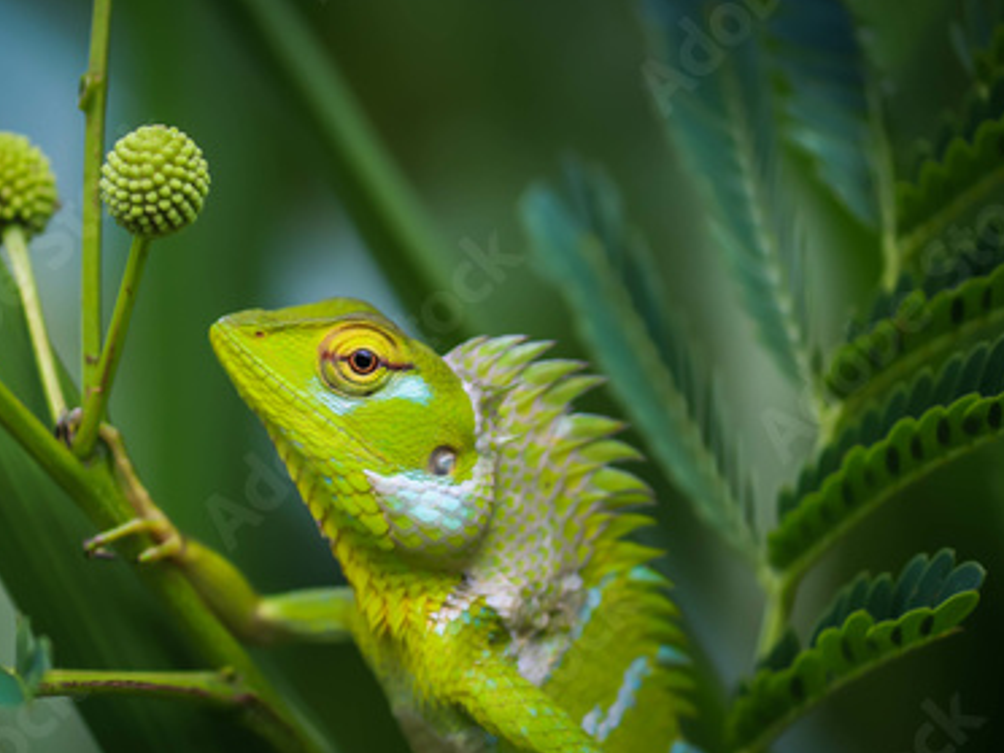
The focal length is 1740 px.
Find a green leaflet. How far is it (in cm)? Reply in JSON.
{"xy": [638, 341], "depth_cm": 22.5}
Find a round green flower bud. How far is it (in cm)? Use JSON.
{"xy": [155, 182], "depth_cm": 15.8}
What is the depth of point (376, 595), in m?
0.199
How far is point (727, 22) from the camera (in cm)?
23.1
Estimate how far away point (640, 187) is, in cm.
30.7
